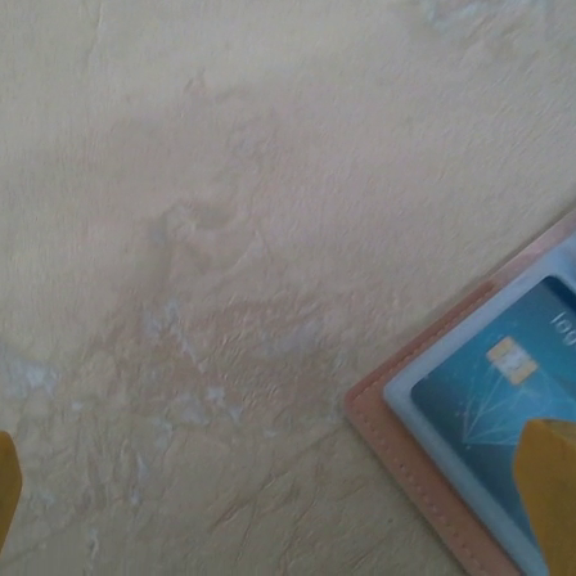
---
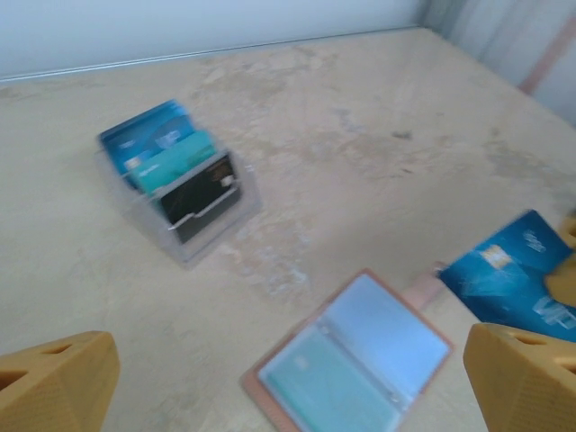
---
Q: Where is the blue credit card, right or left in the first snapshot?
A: right
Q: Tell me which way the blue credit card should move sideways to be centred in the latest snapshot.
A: right
